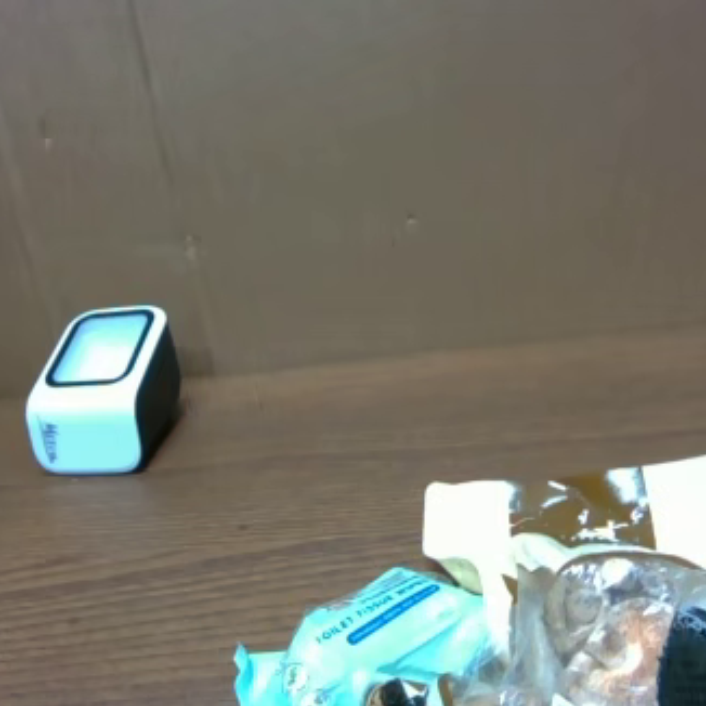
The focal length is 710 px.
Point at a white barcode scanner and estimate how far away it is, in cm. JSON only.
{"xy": [102, 390], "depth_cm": 50.5}
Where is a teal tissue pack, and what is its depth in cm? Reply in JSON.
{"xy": [377, 637], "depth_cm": 28.4}
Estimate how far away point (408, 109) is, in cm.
55.0
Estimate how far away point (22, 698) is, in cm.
33.9
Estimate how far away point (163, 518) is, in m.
0.459
